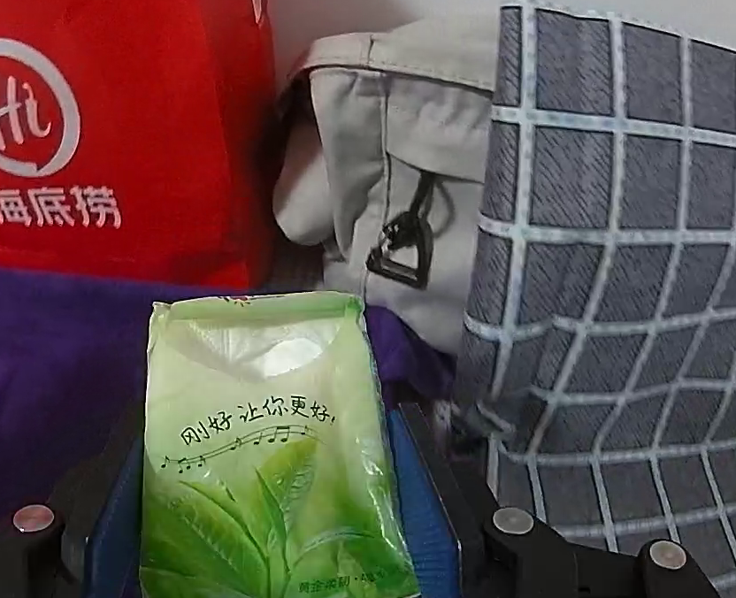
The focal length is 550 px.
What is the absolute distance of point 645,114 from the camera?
18.6 cm

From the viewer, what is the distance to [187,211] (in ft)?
0.894

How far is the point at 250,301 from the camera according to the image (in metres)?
0.123

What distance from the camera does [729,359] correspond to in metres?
0.249

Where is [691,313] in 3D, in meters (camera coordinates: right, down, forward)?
(0.157, 0.008, 0.229)

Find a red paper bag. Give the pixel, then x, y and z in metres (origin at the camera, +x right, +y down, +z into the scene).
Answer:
(87, 72), at (-0.127, -0.105, 0.211)

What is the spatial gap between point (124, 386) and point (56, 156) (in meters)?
0.138

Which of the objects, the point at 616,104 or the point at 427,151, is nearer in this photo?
the point at 616,104

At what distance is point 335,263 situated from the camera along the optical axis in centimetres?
32.1

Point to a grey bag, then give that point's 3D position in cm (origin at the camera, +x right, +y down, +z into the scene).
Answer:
(387,170), at (1.1, -6.4, 26.7)

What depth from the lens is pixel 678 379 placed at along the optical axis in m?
0.251

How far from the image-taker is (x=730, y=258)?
21.8 cm

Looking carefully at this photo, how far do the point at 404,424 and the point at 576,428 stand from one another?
185 mm

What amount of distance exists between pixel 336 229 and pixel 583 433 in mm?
173

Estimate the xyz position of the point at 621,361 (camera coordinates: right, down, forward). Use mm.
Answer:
(121, 30, 237)

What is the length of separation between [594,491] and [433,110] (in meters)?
0.205

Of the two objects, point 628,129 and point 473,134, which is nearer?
point 628,129

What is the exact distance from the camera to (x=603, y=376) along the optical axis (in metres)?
0.241

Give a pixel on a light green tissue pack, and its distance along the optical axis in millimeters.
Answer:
[264,462], 101 millimeters

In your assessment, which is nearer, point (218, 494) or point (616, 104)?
point (218, 494)

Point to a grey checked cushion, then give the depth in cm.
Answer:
(670, 294), 22.0 cm
